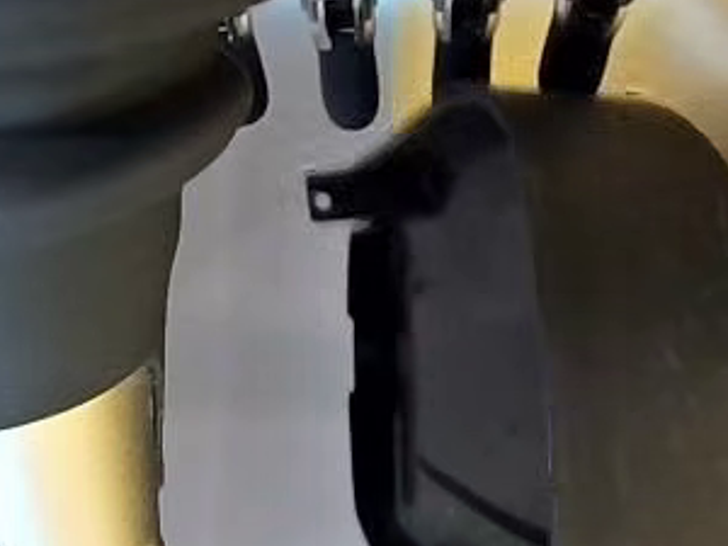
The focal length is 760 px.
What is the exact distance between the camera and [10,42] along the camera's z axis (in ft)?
0.163

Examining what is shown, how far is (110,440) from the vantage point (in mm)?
81

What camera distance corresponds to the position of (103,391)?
76 mm

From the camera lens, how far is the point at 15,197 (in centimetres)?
5.6

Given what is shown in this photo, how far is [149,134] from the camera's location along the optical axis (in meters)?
0.060

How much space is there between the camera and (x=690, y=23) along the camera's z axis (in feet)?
0.532

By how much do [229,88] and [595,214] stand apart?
60 mm

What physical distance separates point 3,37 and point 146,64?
1.0cm

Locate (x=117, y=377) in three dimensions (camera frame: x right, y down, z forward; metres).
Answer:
(-0.023, 0.010, 0.077)

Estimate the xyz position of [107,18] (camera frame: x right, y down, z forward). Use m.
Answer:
(-0.016, -0.017, 0.051)

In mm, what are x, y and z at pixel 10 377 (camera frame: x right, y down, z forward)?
(-30, 9, 70)

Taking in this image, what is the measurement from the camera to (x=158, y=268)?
0.072 meters

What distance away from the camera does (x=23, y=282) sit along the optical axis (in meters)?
0.063

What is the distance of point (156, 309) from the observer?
0.247ft
